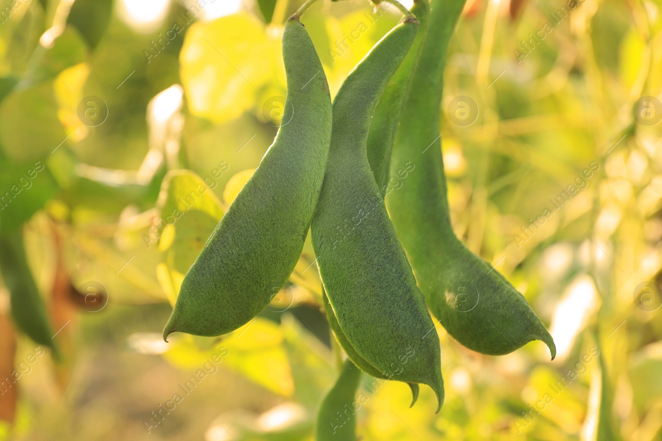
hey which is further back, the green bean pod located at [370, 235] or the broad green leaf located at [188, 195]
broad green leaf
narrower than 0.011 meters, the green bean pod located at [370, 235]? Return a boolean.
false
